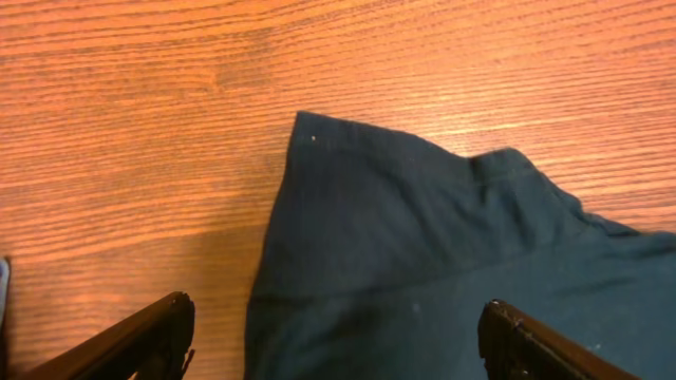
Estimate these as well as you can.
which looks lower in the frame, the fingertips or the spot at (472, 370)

the spot at (472, 370)

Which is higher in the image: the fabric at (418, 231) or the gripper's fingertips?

the fabric at (418, 231)

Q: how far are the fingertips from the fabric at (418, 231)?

10.5 cm

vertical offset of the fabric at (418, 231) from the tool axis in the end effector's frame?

3.1 cm down

